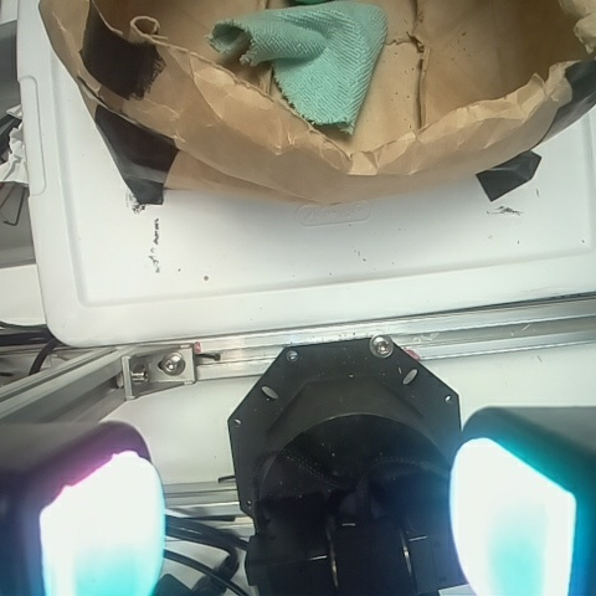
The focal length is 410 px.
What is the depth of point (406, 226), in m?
0.270
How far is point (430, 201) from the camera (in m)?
0.268
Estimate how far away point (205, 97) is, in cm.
14.4
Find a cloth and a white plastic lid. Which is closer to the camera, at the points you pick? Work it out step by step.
Cloth: at (317, 44), depth ~ 23.1 cm
White plastic lid: at (322, 266), depth ~ 27.4 cm
Depths: 23.1 < 27.4
Closer: cloth
